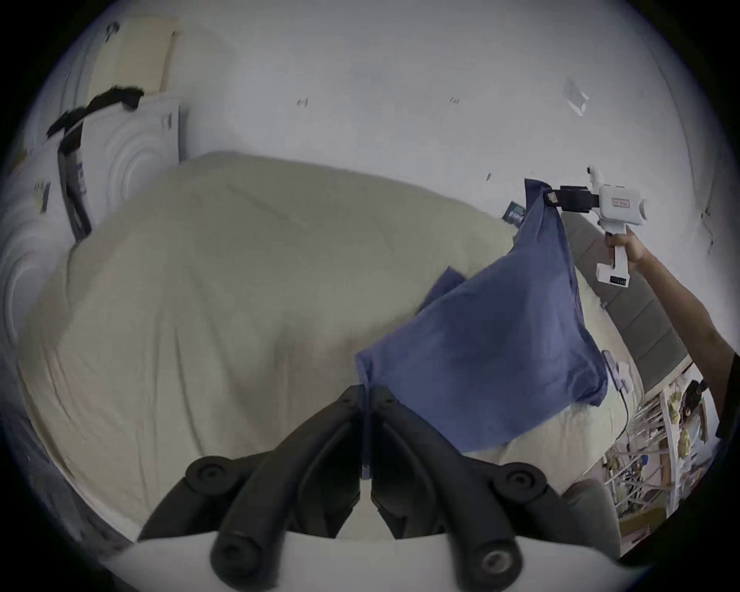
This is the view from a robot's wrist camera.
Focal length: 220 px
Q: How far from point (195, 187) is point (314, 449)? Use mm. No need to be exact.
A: 708 mm.
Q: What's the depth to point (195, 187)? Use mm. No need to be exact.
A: 438 mm.
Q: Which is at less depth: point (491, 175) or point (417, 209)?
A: Point (417, 209).
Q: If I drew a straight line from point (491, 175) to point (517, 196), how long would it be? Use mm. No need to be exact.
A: 232 mm.
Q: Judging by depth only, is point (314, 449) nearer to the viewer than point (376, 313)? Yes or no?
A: Yes.
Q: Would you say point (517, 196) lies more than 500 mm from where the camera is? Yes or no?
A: Yes.
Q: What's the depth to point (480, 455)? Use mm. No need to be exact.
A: 198 mm.
